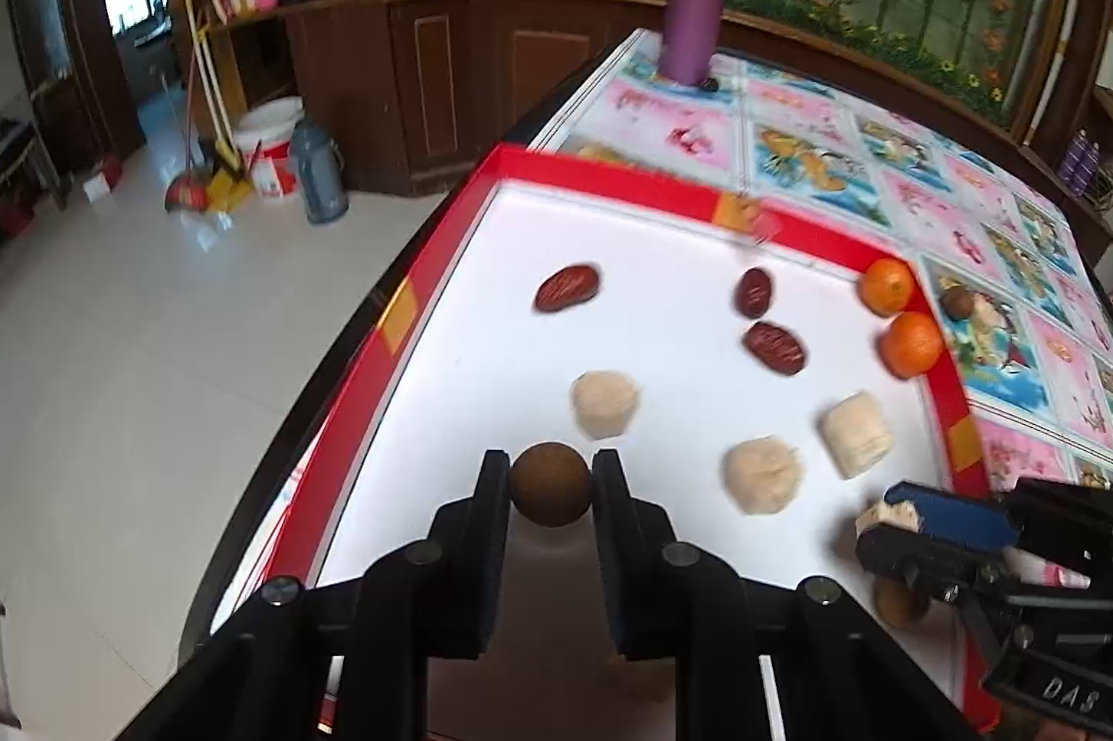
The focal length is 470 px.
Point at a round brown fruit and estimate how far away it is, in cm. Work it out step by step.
Location: (550, 477)
Endpoints: (550, 442), (550, 527)
Size in the image = 527 - 442 = 85 px
Physical size ≈ 2.2 cm
Depth = focal length × physical size / size in the image = 470 × 2.2 / 85 = 12.2 cm
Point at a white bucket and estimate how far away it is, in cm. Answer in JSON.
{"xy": [265, 131], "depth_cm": 128.9}
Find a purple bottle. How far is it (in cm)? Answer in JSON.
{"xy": [690, 55], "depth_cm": 41.0}
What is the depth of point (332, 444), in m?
0.133
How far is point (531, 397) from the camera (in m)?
0.173
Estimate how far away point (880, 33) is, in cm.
84.0
